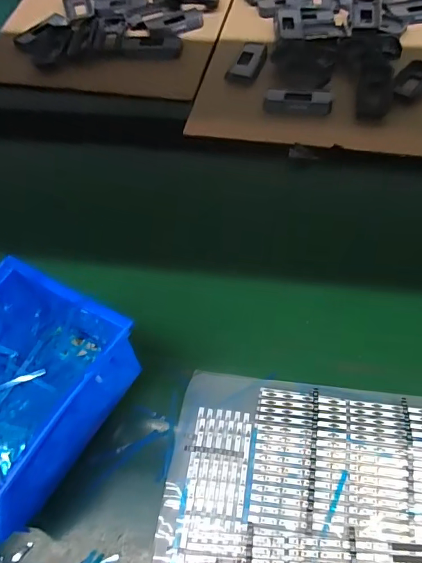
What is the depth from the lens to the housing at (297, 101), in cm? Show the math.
Edges: (263, 102), (332, 104)
Physical size across the line of sight ≈ 7.7 cm
Size in the image = √((332 − 263)² + (104 − 102)²) = 69 px
Focal length ≈ 420 px
Depth = focal length × physical size ÷ size in the image = 420 × 7.7 ÷ 69 = 46.9 cm
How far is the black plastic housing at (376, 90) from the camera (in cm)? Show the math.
Edges: (376, 58), (373, 122)
Physical size across the line of sight ≈ 7.1 cm
Size in the image = √((376 − 373)² + (122 − 58)²) = 64 px
Depth = focal length × physical size ÷ size in the image = 420 × 7.1 ÷ 64 = 46.6 cm
